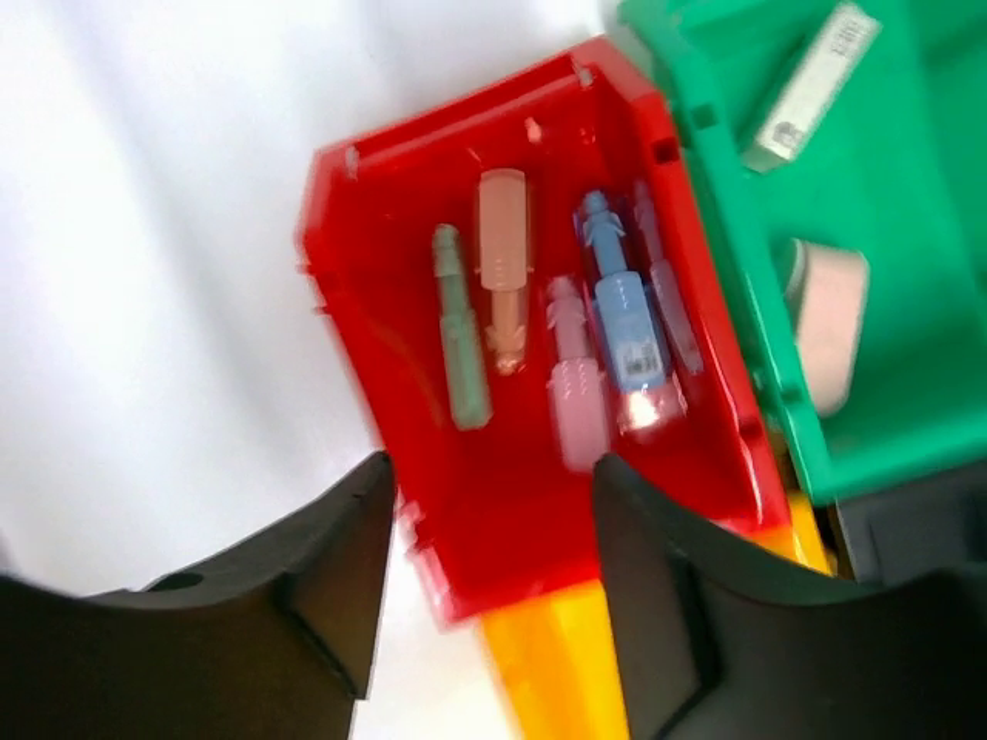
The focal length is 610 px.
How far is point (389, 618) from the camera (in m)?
0.299
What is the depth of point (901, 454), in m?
0.188
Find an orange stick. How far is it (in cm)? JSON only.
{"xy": [505, 270], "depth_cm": 25.0}
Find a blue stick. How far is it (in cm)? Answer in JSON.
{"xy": [625, 324], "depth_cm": 24.6}
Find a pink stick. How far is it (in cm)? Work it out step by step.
Pixel: (574, 393)
Edge pixels: (561, 276), (587, 470)
Size in the image = sqrt((587 - 561)^2 + (470 - 276)^2) = 196 px
Actual size: about 8.2 cm
Depth = focal length * actual size / size in the image = 610 * 8.2 / 196 = 25.5 cm
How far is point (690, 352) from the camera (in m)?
0.225
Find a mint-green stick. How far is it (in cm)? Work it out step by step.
Pixel: (458, 330)
Edge pixels: (445, 223), (473, 430)
Size in the image = sqrt((473 - 445)^2 + (430 - 223)^2) = 209 px
Actual size: about 8.6 cm
Depth = focal length * actual size / size in the image = 610 * 8.6 / 209 = 25.1 cm
